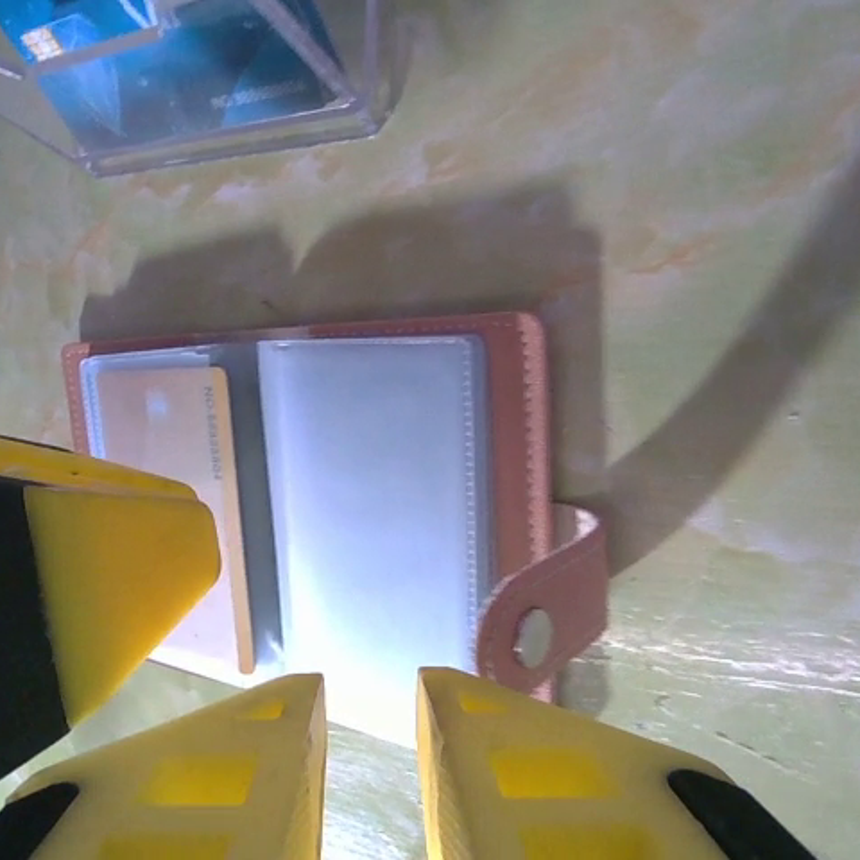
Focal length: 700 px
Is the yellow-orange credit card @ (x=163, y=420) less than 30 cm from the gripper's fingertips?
yes
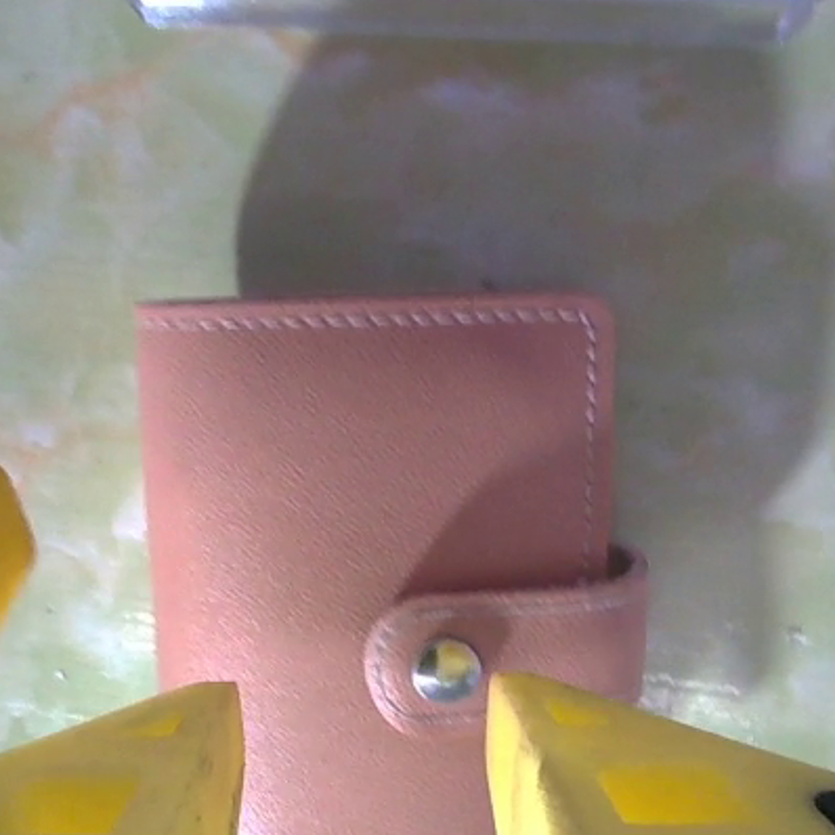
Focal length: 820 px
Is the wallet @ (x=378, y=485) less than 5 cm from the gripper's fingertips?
yes
